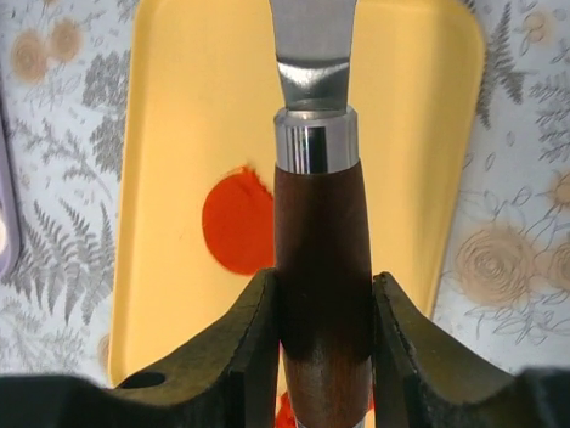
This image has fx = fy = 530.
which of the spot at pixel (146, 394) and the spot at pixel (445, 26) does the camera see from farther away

the spot at pixel (445, 26)

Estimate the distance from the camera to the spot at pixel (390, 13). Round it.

27 cm

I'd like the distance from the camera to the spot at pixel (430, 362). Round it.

8 cm

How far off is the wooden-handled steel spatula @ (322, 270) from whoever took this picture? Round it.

12 cm

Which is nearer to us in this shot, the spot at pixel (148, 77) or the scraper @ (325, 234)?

the scraper @ (325, 234)

